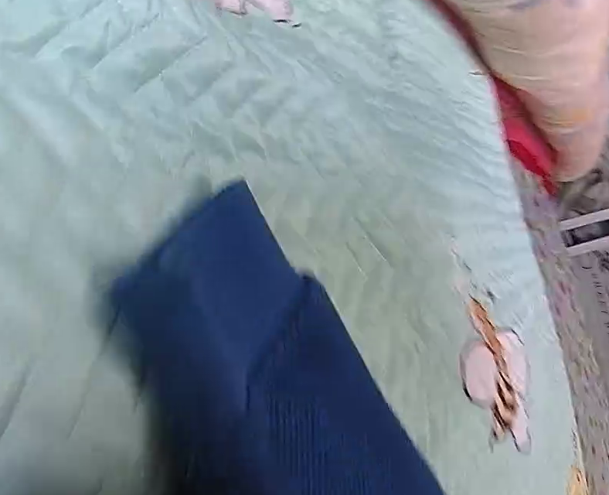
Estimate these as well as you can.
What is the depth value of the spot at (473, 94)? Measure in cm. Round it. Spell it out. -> Fifty-nine centimetres.
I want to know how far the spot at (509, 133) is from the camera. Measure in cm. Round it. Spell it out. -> Eighty-eight centimetres.
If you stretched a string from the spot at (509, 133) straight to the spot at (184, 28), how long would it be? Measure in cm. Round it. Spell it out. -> Seventy-nine centimetres.
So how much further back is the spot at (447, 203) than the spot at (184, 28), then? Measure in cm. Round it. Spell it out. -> Twenty centimetres.
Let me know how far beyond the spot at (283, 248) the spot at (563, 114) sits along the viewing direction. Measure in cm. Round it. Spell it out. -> Sixty-one centimetres.
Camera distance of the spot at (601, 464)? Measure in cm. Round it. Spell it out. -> Ninety-five centimetres.
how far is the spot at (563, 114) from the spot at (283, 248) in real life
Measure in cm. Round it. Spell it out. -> Seventy-six centimetres.
